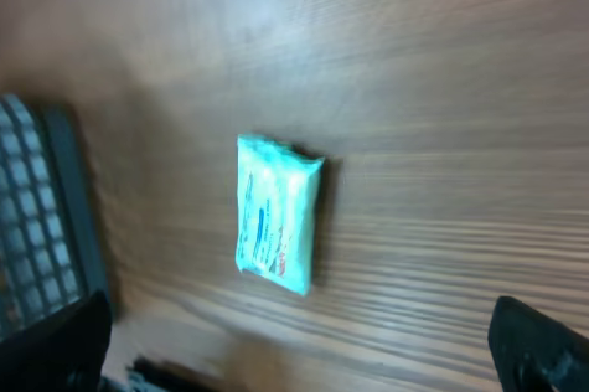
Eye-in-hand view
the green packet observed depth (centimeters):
31.2
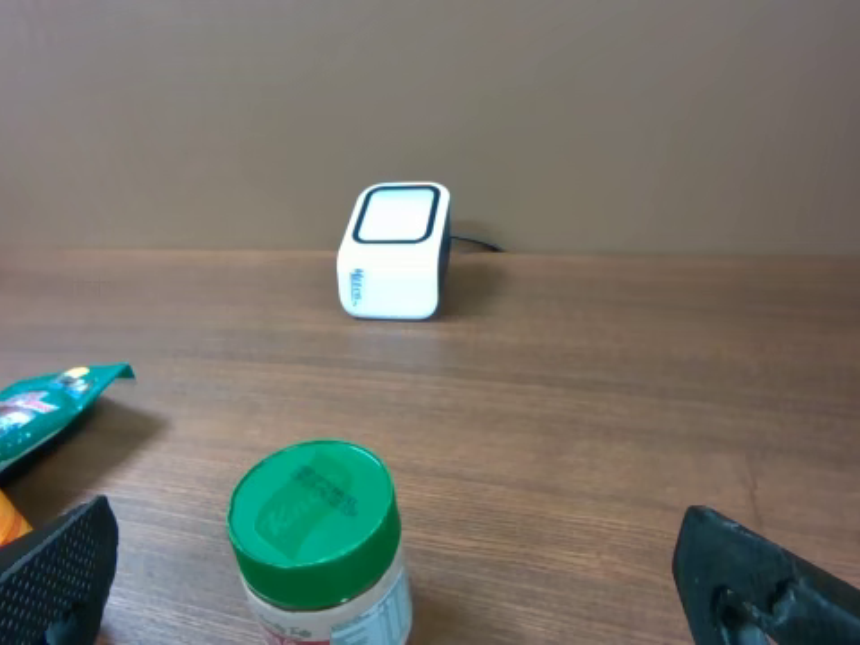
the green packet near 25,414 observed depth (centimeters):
36.8
